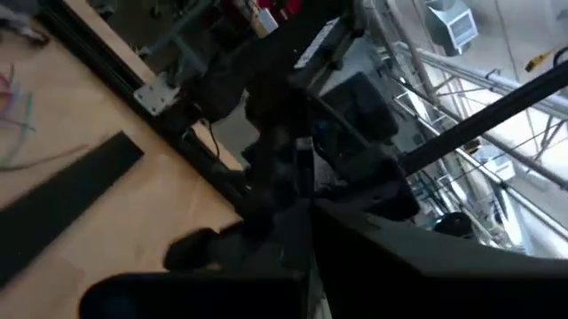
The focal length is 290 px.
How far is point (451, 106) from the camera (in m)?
4.53
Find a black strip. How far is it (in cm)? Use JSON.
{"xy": [38, 216], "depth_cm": 27.1}
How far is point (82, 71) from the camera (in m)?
0.45
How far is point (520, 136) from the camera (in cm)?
355.5
